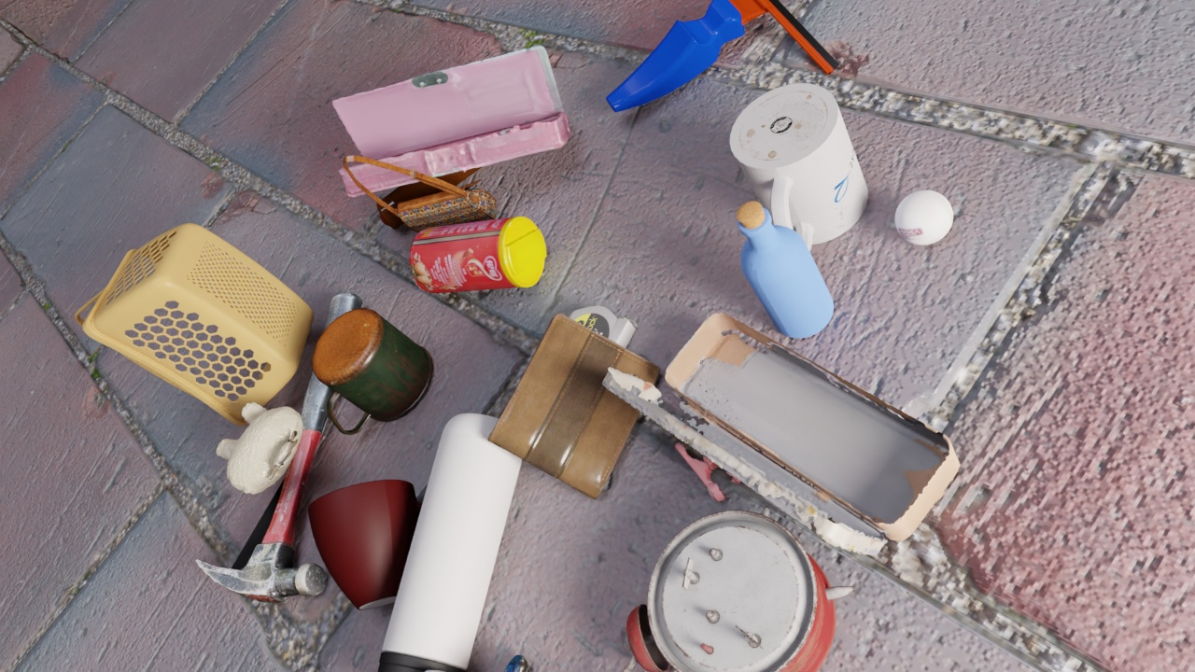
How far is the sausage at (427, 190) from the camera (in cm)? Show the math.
Edges: (379, 219), (471, 154)
Physical span ≈ 12.5 cm
Apparent span = sqrt((471 - 379)^2 + (219 - 154)^2) = 113 px
Focal length ≈ 860 px
Depth = focal length * physical span / apparent span = 860 * 12.5 / 113 = 95.1 cm
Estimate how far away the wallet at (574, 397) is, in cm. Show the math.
Edges: (614, 341), (543, 472)
Physical span ≈ 11.7 cm
Apparent span = sqrt((614 - 543)^2 + (472 - 341)^2) = 149 px
Depth = focal length * physical span / apparent span = 860 * 11.7 / 149 = 67.5 cm
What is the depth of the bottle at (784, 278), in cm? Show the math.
Edges: (748, 201), (815, 335)
Physical span ≈ 10.7 cm
Apparent span = sqrt((815 - 748)^2 + (335 - 201)^2) = 150 px
Depth = focal length * physical span / apparent span = 860 * 10.7 / 150 = 61.3 cm
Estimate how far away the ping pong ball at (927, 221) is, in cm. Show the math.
Edges: (894, 217), (954, 217)
Physical span ≈ 4.4 cm
Apparent span = 954 - 894 = 60 px
Depth = focal length * physical span / apparent span = 860 * 4.4 / 60 = 63.1 cm
